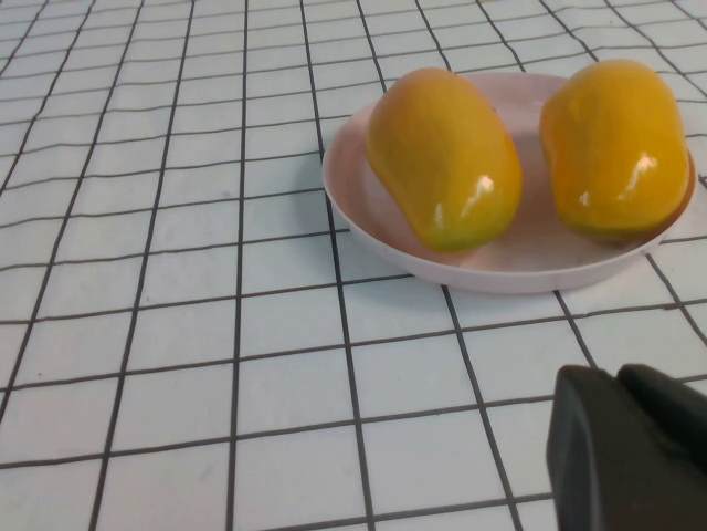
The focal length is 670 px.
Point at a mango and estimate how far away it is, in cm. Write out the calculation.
Position in the image: (440, 149)
Opposite edges: (391, 196), (502, 121)
Size in the image = √((502 - 391)² + (196 - 121)²) = 134 px
Physical size ≈ 6.2 cm
Depth = focal length · physical size / size in the image = 670 · 6.2 / 134 = 31.0 cm
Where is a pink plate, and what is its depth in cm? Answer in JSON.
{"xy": [538, 257], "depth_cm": 30.9}
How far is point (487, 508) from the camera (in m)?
0.225
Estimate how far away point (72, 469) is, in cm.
25.2
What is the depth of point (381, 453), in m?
0.245
